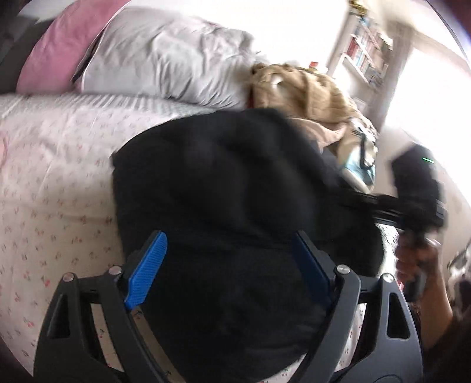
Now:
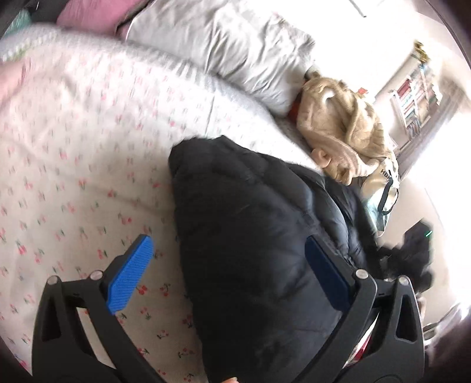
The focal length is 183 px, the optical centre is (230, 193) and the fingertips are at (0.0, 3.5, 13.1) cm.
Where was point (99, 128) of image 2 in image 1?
[84, 174]
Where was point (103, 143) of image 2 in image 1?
[91, 184]
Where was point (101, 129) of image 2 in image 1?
[86, 174]
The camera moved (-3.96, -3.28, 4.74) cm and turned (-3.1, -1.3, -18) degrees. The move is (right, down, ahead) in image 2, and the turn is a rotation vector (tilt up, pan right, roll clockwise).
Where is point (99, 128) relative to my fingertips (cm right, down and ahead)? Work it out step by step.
Same point in image 1: (84, 174)
Lens distortion: too large to triangulate
Depth by eye ≈ 22.0 cm
Right of the camera ≈ -20.6 cm
Down from the camera ≈ -10.2 cm
Offset = (right, down, depth) - fingertips = (-20.6, -10.2, 22.0) - (0.0, 3.5, 13.1) = (-20.6, -13.7, 8.9) cm
Between the fingers? no
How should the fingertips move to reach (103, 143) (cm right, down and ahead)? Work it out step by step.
Same point in image 1: (91, 184)
Lens distortion: too large to triangulate
Depth by eye ≈ 21.7 cm
Right of the camera ≈ -18.8 cm
Down from the camera ≈ -7.4 cm
Offset = (right, down, depth) - fingertips = (-18.8, -7.4, 21.7) - (0.0, 3.5, 13.1) = (-18.8, -10.9, 8.6) cm
Between the fingers? no
